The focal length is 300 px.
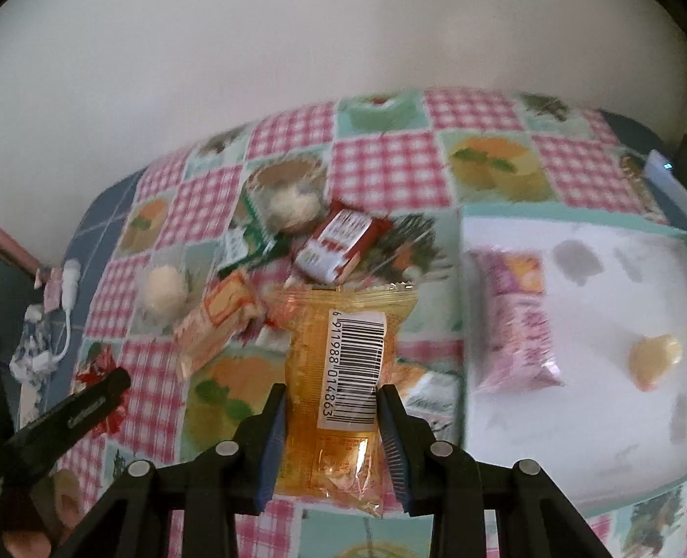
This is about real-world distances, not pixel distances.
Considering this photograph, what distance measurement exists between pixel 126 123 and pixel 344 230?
0.553m

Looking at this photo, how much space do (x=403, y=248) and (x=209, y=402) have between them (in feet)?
0.703

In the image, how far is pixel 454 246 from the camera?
0.244 metres

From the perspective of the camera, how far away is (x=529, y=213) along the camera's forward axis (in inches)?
8.50

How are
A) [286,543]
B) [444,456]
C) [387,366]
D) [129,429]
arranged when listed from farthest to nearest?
[129,429] > [286,543] > [387,366] > [444,456]

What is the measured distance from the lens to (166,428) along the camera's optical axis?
219 mm

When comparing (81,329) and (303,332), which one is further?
(81,329)

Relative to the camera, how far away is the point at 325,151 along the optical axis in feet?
1.136

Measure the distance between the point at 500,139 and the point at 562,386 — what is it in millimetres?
275

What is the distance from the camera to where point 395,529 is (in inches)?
5.70

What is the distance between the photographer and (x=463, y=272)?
0.199m

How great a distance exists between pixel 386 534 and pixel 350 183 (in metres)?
0.316

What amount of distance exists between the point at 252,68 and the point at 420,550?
0.592 meters

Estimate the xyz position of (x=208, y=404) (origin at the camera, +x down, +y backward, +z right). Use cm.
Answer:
(10.6, -22.4, -11.6)

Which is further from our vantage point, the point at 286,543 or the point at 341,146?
the point at 341,146

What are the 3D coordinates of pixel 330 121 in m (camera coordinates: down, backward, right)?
(-0.213, -0.366, -0.015)

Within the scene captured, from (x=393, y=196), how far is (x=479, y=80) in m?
0.274

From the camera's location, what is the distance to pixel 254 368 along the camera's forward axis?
231 millimetres

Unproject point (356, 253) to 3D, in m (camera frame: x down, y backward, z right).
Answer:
(-0.020, -0.245, 0.011)

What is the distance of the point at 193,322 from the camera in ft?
0.737

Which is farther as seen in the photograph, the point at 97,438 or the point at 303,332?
the point at 97,438

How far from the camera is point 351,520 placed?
0.508 ft

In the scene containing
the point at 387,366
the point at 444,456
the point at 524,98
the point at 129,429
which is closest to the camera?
the point at 444,456
